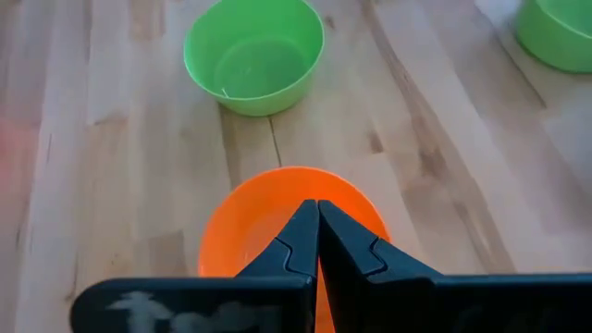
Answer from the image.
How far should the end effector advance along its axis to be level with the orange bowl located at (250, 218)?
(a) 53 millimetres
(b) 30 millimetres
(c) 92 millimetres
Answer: (c) 92 millimetres
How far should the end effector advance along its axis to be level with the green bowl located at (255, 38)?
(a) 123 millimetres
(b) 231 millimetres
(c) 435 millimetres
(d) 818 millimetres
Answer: (b) 231 millimetres
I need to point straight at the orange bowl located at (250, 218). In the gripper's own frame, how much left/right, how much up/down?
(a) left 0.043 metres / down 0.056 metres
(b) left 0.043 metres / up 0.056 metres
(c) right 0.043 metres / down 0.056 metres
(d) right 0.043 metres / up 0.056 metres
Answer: (a) left 0.043 metres / down 0.056 metres
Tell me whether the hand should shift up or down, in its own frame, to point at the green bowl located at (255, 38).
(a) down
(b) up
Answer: (b) up
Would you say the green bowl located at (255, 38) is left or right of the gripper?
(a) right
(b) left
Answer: (b) left
